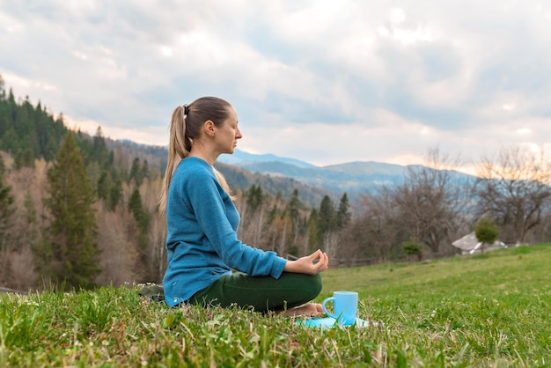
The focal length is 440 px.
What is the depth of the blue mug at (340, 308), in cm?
349.4
